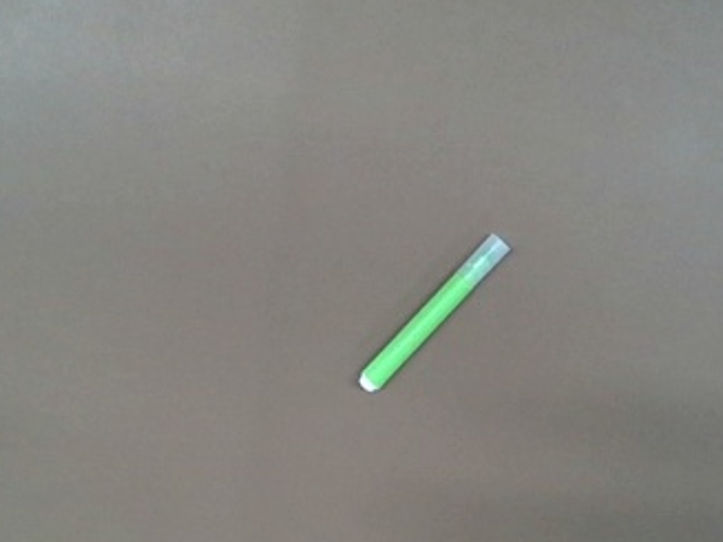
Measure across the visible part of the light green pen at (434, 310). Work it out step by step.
True span ≈ 13.4 cm
Endpoints: (362, 389), (501, 240)
Span in pixels = √((501 - 362)² + (389 - 240)²) = 204 px
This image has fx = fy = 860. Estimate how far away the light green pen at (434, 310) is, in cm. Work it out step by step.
Depth = focal length · true span / span in pixels = 860 · 13.4 / 204 = 56.5 cm
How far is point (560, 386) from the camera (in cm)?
57.9
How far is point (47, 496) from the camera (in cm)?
60.7
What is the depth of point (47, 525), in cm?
61.1
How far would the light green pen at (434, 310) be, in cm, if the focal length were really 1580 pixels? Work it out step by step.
Depth = focal length · true span / span in pixels = 1580 · 13.4 / 204 = 103.8 cm
